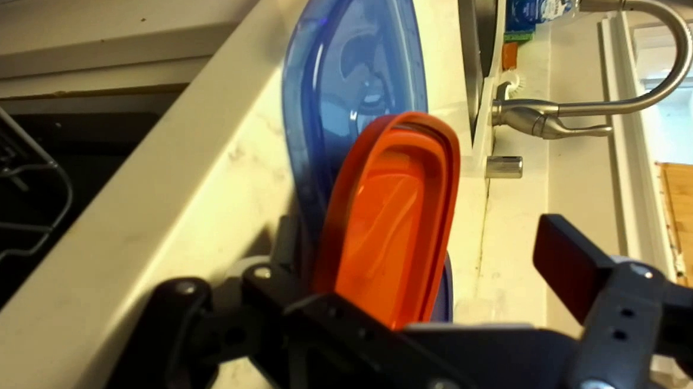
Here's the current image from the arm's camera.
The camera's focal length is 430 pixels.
<question>what depth is the point at [497, 289] at
In cm, please. Leave out the unit.</question>
<answer>77.4</answer>
<question>Is the point at [411, 281] more than 40 centimeters from where the picture was taken? (yes/no)</question>
<answer>No</answer>
<question>How much distance lies between the point at [256, 226] and the point at [497, 289], point to point? In cm, please. Leave out the unit.</question>
<answer>70.5</answer>
<question>Tell me the distance from the camera to the point at [547, 12]. In cm, please. Leave out the unit.</question>
<answer>112.3</answer>
<question>Checking: how far is the point at [190, 309] from my camera right now? In cm, please. Leave out the unit.</question>
<answer>10.1</answer>
